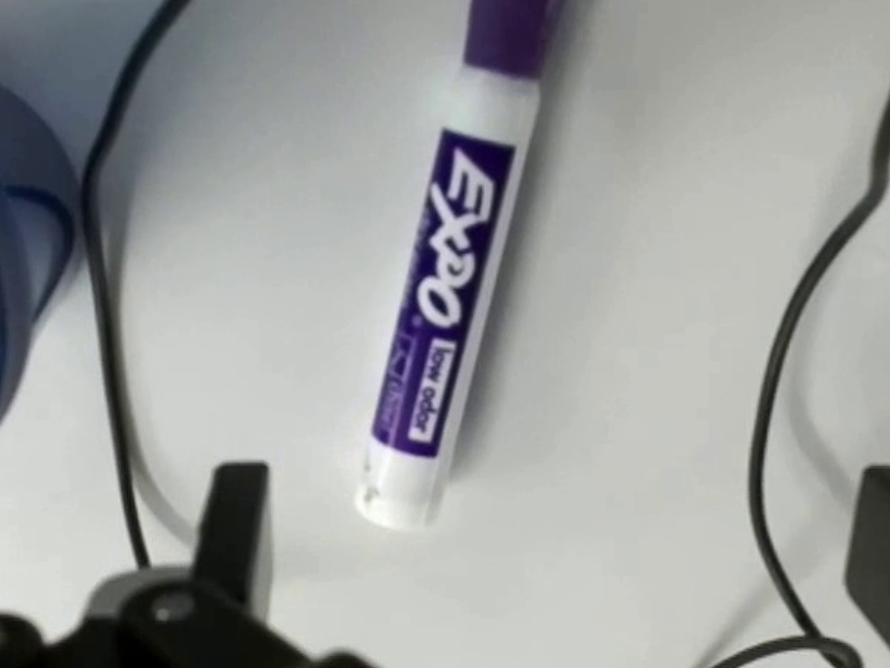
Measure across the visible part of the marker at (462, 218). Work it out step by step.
Real size ≈ 1.6 cm
Edges: (423, 209), (505, 228)
Size in pixels = √((505 − 423)² + (228 − 209)²) = 84 px
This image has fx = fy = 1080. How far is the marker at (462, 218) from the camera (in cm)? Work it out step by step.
Depth = focal length × real size / size in pixels = 1080 × 1.6 / 84 = 20.6 cm
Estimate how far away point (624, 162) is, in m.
0.22
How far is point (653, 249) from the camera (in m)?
0.23
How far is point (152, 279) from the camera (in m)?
0.23
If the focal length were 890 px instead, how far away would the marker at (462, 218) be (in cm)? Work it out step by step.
Depth = focal length × real size / size in pixels = 890 × 1.6 / 84 = 17.0 cm
